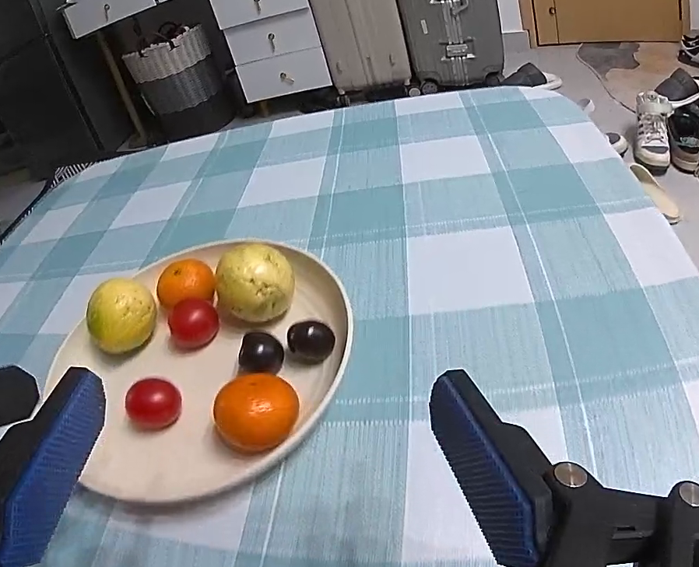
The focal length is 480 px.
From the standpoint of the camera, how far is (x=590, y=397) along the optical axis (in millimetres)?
216

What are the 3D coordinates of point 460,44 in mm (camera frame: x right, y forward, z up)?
(413, 1485, 810)

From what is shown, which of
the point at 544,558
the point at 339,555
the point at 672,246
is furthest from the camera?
the point at 672,246

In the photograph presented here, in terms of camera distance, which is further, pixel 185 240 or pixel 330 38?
pixel 330 38

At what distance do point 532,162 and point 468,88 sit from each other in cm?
137.2

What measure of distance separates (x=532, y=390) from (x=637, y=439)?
0.06m

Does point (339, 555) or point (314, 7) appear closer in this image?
point (339, 555)

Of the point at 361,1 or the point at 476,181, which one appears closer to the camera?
the point at 476,181

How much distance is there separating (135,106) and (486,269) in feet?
6.58

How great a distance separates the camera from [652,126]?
1036 mm

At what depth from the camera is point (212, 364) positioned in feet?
0.91

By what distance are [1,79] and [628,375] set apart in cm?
240.0

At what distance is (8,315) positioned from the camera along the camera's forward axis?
1.213ft

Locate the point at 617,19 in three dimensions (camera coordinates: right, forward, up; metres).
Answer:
(1.332, 1.748, 1.188)

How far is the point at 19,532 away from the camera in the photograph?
0.06m

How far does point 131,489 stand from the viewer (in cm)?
20.8

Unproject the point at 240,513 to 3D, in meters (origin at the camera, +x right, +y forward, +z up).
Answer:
(-0.048, 0.206, -0.111)

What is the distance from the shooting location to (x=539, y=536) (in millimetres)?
71

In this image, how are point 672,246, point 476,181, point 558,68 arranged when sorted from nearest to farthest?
point 672,246 < point 476,181 < point 558,68

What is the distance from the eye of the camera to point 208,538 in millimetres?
197

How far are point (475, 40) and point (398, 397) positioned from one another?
1575 millimetres

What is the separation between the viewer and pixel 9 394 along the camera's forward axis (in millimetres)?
121

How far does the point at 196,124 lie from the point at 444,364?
1798 millimetres
